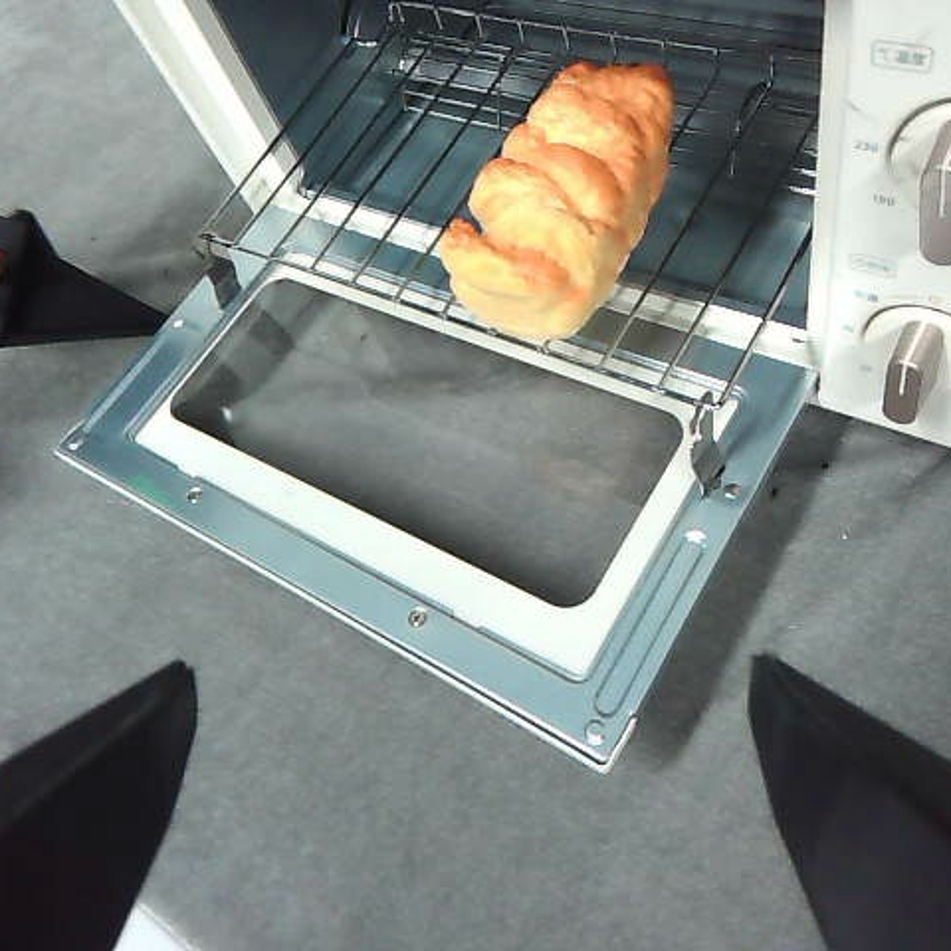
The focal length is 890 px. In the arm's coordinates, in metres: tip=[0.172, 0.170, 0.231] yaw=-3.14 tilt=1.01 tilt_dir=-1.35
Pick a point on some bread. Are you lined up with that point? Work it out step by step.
Bread: at (563, 203)
Going straight down, the gripper lands at: (680, 922)
Gap right in the picture ≈ 0.003 m
Gap up in the picture ≈ 0.196 m
Picture right, in the arm's axes = (cos(yaw), sin(yaw)) = (cos(-3.14), sin(-3.14)) = (-1.000, -0.002)
Picture up, in the arm's axes = (-sin(yaw), cos(yaw)) = (0.002, -1.000)
Move = gap right × picture right + gap up × picture up = 0.003 × (-1.000, -0.002) + 0.196 × (0.002, -1.000) = (-0.003, -0.196) m
New position = tip + move = (0.172, 0.170) + (-0.003, -0.196) = (0.169, -0.026) m
Length of the move = √((-0.003)² + (-0.196)²) = 0.196 m
Lined up (within 0.02 m)? 0.196 ≥ 0.02, so no
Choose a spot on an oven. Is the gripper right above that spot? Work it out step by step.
Oven: at (510, 506)
Going straight down, the gripper lands at: (680, 922)
Gap right in the picture ≈ -0.052 m
Gap up in the picture ≈ 0.163 m
Picture right, in the arm's axes = (cos(yaw), sin(yaw)) = (cos(-3.14), sin(-3.14)) = (-1.000, -0.002)
Picture up, in the arm's axes = (-sin(yaw), cos(yaw)) = (0.002, -1.000)
Move = gap right × picture right + gap up × picture up = -0.052 × (-1.000, -0.002) + 0.163 × (0.002, -1.000) = (0.052, -0.163) m
New position = tip + move = (0.172, 0.170) + (0.052, -0.163) = (0.224, 0.007) m
Length of the move = √(0.052² + (-0.163)²) = 0.171 m
Lined up (within 0.02 m)? 0.171 ≥ 0.02, so no
